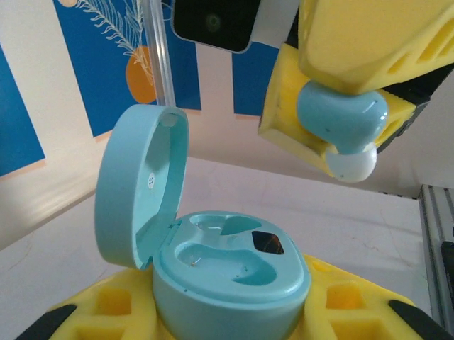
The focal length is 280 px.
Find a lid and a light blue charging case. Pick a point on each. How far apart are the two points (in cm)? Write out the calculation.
Lid: at (126, 226), depth ≈ 5.9 cm
Light blue charging case: at (232, 260), depth ≈ 7.5 cm
Offset across the image ≈ 2.6 cm
Depth offset = 7.5 - 5.9 = 1.6 cm
Straight-line distance = √(offset across the image² + depth offset²) = √(2.6² + 1.6²) = 3.1 cm
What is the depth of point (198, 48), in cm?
77.2
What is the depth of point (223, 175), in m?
0.75
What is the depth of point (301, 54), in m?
0.07
